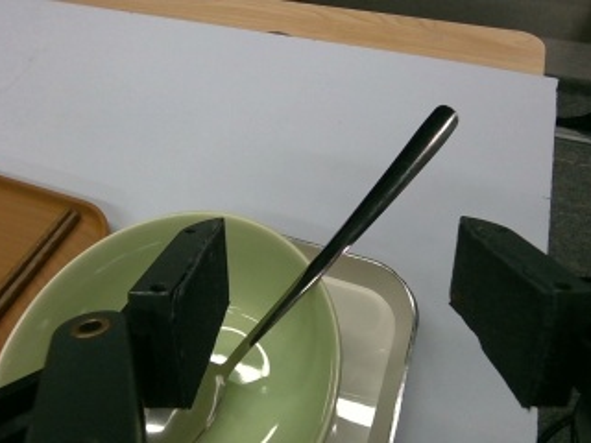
- Any idea how far point column 165, row 331 is from the green bowl @ column 287, row 360?
A. 6.2 cm B. 11.7 cm
- B
- How far would I have to move to get from point column 346, row 314 to the spoon @ column 361, row 216 in a straight line?
A. 15.6 cm B. 9.2 cm
- B
- Estimate how far from the lens the spoon @ column 361, row 216 is.
A. 12.9 cm B. 22.6 cm
- A
- whats closer to the camera point column 154, row 130 or the green bowl @ column 287, row 360
A. the green bowl @ column 287, row 360 B. point column 154, row 130
- A
